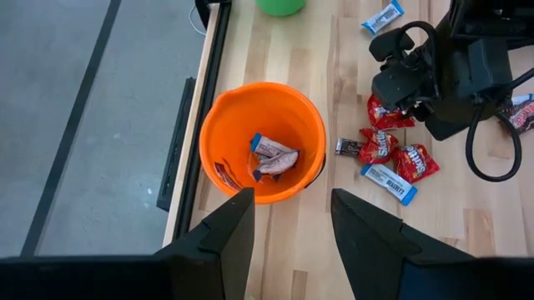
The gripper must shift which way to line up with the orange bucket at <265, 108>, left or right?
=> left
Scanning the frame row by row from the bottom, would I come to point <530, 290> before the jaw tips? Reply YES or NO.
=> YES
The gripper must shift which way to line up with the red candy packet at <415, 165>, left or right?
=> right
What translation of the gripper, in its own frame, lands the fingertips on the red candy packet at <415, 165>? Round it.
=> right by 9 inches, down by 4 inches and forward by 12 inches
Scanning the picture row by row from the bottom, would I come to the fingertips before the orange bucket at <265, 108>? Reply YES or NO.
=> YES
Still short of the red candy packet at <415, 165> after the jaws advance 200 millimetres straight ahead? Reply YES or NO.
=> YES
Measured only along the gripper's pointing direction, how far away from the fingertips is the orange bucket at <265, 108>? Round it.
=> approx. 12 inches
